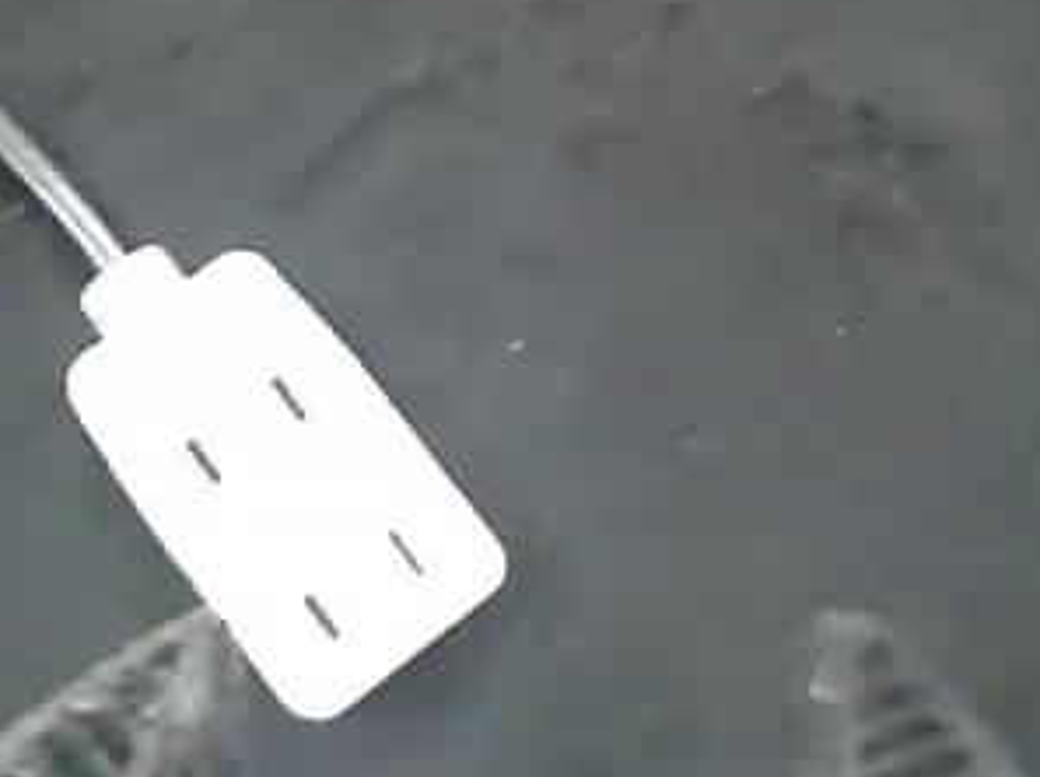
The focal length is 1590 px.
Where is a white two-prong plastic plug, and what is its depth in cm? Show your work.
Location: (274, 470)
Edge pixels: (112, 265), (415, 654)
Apparent size = √((415 − 112)² + (654 − 265)²) = 493 px
Actual size ≈ 5.8 cm
Distance from the camera = focal length × actual size ÷ apparent size = 1590 × 5.8 ÷ 493 = 18.7 cm
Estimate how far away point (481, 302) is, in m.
0.199
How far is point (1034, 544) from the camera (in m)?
0.207
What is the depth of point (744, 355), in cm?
20.4
